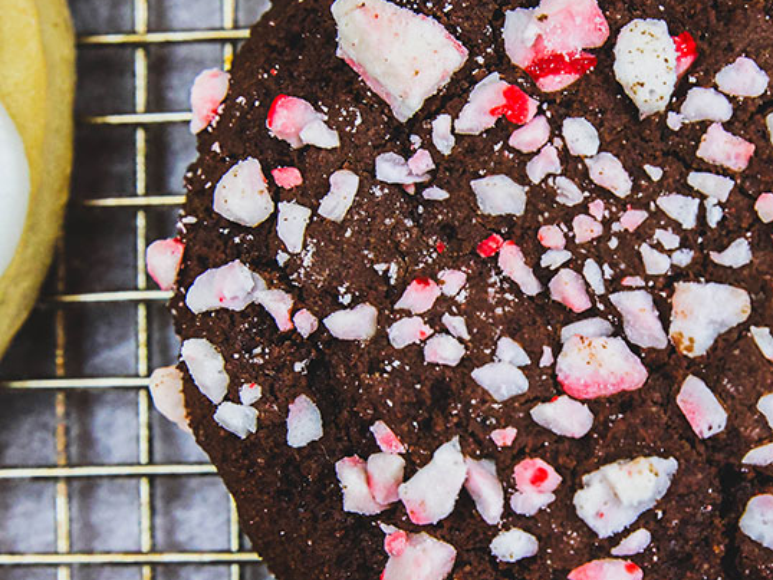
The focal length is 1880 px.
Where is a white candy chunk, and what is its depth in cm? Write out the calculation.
Pixel: (395, 49)
Opposite edges: (332, 3), (443, 86)
Apparent size = √((443 − 332)² + (86 − 3)²) = 139 px
Actual size ≈ 1.2 cm
Distance from the camera = focal length × actual size / apparent size = 1880 × 1.2 / 139 = 16.2 cm
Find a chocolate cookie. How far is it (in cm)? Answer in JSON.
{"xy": [605, 303], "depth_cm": 16.2}
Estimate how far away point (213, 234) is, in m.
0.17
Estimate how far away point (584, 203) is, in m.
0.16
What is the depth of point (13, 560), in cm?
20.0
